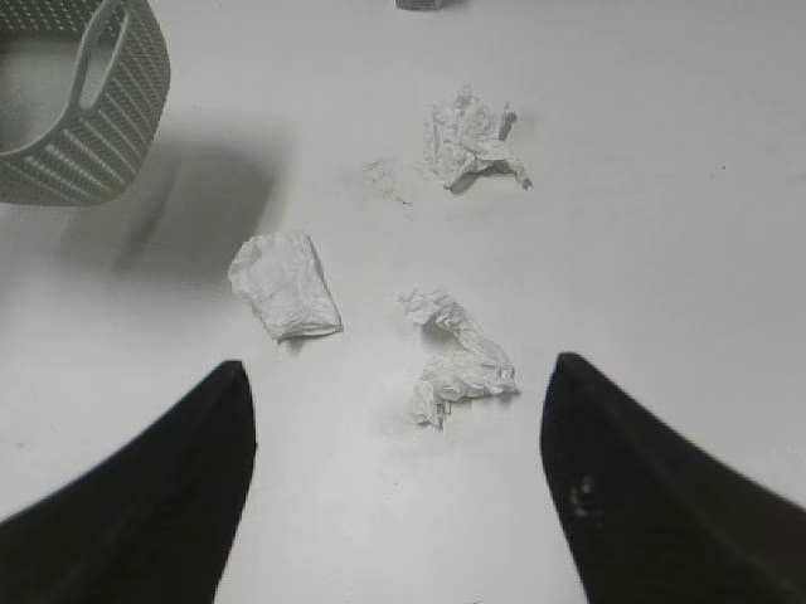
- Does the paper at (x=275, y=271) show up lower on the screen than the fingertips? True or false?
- False.
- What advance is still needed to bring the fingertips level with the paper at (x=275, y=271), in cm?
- 26.5 centimetres.
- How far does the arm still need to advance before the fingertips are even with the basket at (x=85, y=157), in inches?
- 8.0 inches.
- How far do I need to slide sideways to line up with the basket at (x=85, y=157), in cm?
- Left: 14.8 centimetres.
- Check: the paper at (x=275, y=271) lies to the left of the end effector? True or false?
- True.
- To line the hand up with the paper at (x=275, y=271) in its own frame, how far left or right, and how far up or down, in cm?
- Left: 7.5 centimetres, down: 8.6 centimetres.
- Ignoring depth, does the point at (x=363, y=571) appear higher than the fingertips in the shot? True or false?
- False.
